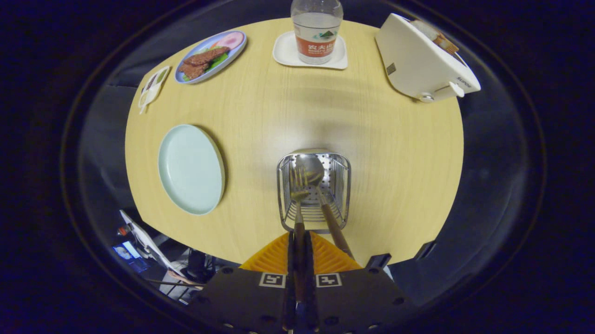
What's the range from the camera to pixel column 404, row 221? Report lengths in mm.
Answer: Roughly 278 mm from the viewpoint.
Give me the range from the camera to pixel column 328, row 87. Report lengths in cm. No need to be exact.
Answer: I'd estimate 22 cm.
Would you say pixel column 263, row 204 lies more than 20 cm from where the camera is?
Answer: yes
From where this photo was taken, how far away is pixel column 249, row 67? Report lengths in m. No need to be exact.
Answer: About 0.21 m from the camera.
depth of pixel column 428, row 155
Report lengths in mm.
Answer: Depth: 237 mm.
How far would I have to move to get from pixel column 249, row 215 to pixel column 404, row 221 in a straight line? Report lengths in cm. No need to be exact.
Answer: It comes to 36 cm.
